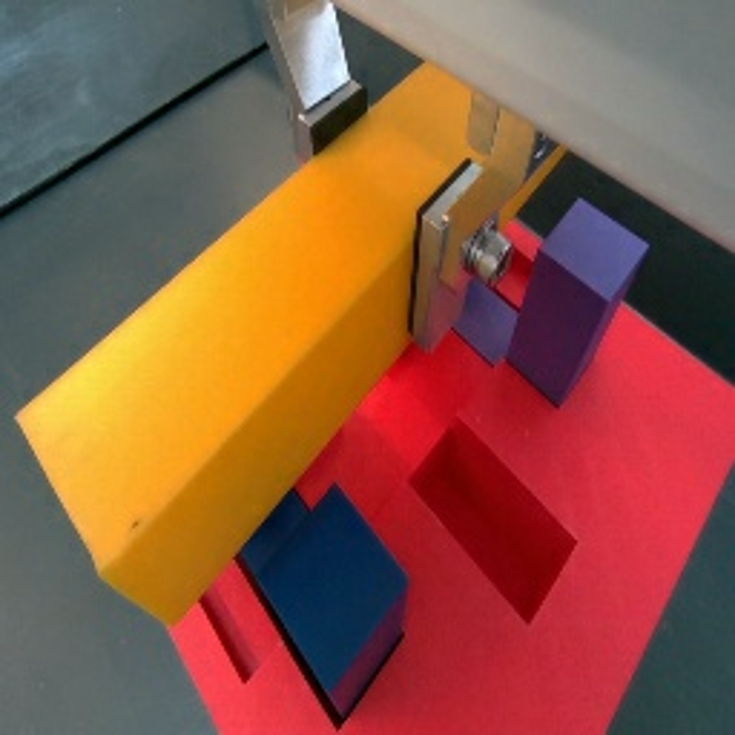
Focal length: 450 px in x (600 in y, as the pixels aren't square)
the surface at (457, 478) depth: 22.7 centimeters
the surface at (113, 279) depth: 32.0 centimeters
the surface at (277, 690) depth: 15.7 centimeters
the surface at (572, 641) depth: 16.0 centimeters
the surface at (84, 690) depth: 20.8 centimeters
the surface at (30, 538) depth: 24.0 centimeters
